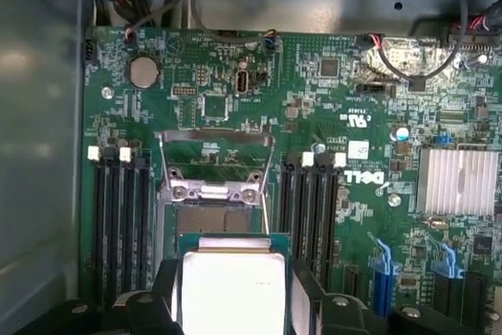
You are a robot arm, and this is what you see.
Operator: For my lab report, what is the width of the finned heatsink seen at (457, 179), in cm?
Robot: 4.7 centimeters
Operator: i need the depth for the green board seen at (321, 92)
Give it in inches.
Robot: 9.7 inches
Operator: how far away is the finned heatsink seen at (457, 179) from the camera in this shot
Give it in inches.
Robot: 9.3 inches
